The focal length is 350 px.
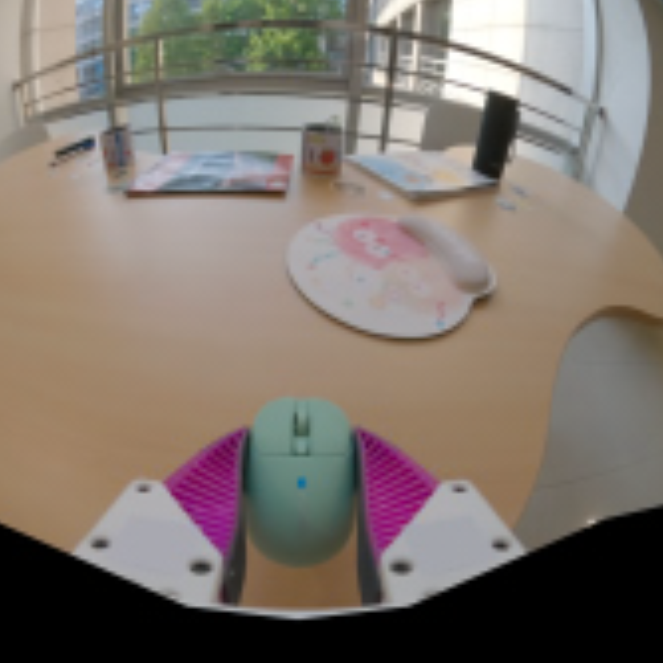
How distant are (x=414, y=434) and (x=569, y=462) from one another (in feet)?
3.984

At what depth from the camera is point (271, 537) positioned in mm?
116

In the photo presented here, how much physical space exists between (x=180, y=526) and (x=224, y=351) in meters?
0.217

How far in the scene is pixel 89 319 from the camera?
288 millimetres

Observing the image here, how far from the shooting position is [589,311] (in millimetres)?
384

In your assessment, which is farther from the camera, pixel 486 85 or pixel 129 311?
pixel 486 85

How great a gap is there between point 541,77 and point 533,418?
203.9cm

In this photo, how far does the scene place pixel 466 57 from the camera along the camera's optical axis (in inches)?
51.68

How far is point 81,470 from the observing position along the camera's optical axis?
0.189m

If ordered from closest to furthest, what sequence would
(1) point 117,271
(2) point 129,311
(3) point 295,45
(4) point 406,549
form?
(4) point 406,549
(2) point 129,311
(1) point 117,271
(3) point 295,45

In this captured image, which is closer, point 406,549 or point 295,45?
point 406,549

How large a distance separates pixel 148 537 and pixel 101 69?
8.580 feet

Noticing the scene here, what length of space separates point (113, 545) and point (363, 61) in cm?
196.6

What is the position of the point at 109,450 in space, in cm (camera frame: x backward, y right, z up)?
(-20.6, -16.0, -9.2)

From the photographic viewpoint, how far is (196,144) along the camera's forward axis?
1781 mm

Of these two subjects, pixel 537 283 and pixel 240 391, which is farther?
pixel 537 283

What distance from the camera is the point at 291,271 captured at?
361 mm

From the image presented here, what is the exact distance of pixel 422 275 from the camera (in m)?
0.378

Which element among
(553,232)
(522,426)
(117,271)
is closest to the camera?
(522,426)

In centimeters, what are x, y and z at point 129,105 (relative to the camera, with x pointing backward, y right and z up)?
(-159.0, -127.9, 144.7)

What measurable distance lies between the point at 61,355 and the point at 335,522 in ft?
0.957

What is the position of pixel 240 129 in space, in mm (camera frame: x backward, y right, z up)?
(-1712, -509, 1165)

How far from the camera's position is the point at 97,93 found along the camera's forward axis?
1.496m
